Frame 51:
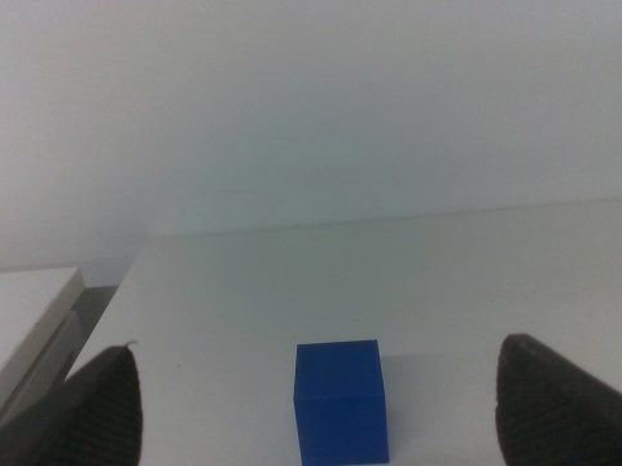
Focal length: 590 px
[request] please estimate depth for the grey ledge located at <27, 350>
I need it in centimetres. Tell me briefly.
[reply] The grey ledge located at <27, 350> sits about 47.9cm away.
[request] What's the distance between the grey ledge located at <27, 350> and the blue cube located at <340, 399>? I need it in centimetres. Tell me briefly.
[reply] The distance is about 30.0cm.
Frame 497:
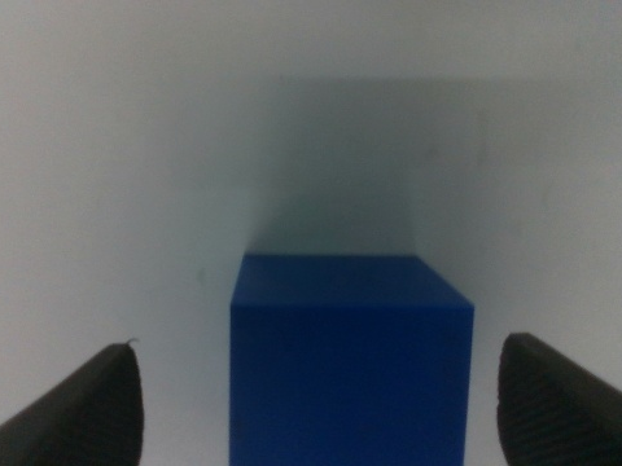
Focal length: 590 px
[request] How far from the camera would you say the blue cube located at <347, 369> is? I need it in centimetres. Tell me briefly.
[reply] The camera is 12.3cm from the blue cube located at <347, 369>.
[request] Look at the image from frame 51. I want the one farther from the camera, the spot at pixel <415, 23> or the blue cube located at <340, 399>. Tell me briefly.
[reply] It would be the spot at pixel <415, 23>.
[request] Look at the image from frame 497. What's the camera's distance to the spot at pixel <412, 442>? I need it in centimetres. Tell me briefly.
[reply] The camera is 12.6cm from the spot at pixel <412, 442>.
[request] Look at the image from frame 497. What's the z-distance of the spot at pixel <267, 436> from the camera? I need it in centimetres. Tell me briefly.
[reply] The camera is 12.5cm from the spot at pixel <267, 436>.
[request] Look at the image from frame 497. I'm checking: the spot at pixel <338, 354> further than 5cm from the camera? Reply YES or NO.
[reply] YES
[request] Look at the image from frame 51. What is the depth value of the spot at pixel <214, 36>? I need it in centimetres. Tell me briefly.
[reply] About 54.7cm.
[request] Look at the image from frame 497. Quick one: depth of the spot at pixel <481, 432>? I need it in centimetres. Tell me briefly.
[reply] Its depth is about 18.6cm.
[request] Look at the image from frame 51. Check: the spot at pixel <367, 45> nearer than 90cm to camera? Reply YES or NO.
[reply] YES
